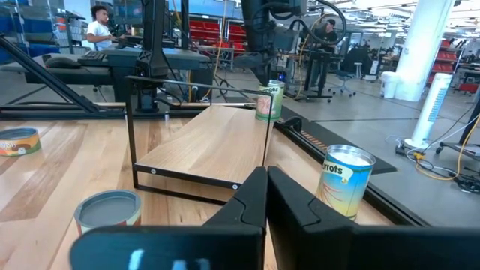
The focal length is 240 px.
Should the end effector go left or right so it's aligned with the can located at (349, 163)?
Should be right.
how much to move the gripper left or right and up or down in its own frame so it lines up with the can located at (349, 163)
Go 5.2 inches to the right and 3.7 inches down.
